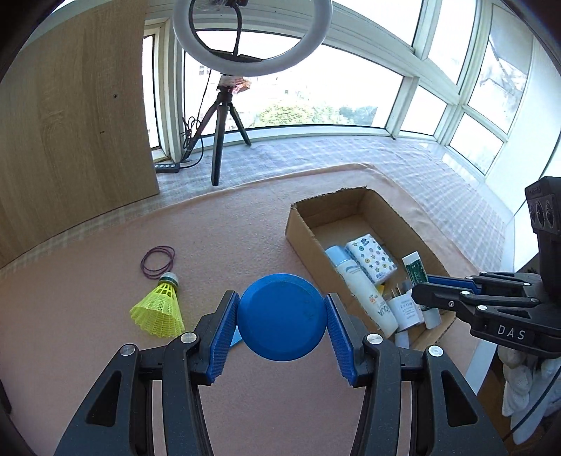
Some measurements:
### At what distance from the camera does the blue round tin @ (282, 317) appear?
10.8 cm

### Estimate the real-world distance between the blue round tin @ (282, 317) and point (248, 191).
32.7 cm

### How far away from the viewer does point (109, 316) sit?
20.5 cm

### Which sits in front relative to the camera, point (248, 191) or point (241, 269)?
point (241, 269)

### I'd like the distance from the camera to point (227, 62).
27.1 cm

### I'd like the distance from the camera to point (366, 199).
38.0 cm

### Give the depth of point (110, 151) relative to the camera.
24.5 cm

